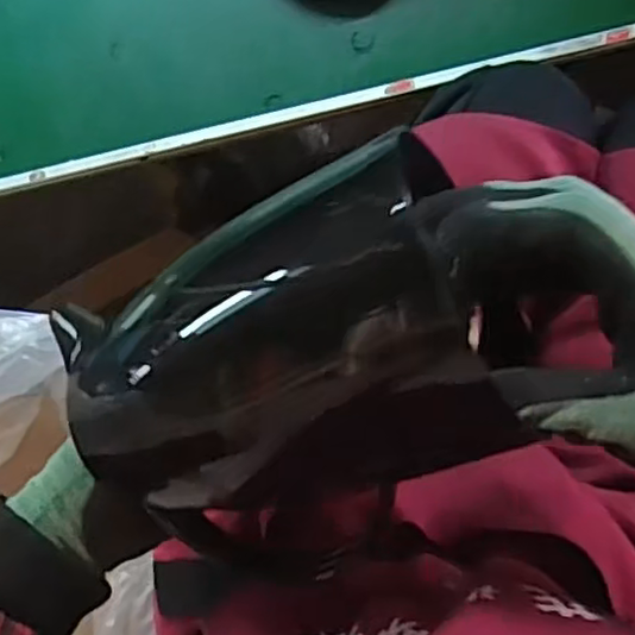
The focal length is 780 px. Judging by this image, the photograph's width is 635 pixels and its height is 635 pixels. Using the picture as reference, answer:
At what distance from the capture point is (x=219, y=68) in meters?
0.594

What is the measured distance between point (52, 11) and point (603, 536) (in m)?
0.530

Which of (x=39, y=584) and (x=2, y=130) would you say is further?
(x=2, y=130)

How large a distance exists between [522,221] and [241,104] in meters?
0.360

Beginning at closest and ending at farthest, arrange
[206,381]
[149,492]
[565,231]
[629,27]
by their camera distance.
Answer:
1. [565,231]
2. [206,381]
3. [149,492]
4. [629,27]

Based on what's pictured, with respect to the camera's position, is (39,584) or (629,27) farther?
(629,27)

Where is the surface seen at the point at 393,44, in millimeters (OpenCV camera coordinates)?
(56, -204, 576)

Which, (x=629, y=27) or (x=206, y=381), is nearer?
(x=206, y=381)

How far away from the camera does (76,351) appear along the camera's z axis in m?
0.372

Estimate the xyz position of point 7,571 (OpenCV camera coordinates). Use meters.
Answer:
(-0.149, 0.121, 0.378)

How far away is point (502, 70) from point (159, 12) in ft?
0.866

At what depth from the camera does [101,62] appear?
1.949 feet

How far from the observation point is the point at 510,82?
0.567 meters

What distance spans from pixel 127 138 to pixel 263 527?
316mm

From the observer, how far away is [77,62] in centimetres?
59.2

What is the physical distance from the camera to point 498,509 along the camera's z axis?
489 mm

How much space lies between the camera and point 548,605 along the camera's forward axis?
33.4cm

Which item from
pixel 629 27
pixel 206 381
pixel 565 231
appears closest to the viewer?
pixel 565 231

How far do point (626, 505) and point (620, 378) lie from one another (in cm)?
28.1

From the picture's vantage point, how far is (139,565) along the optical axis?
608 millimetres

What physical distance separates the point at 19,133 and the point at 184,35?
15.7 cm

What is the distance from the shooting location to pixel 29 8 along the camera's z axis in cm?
58.0

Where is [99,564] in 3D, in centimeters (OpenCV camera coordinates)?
(-11.4, 12.7, 41.3)
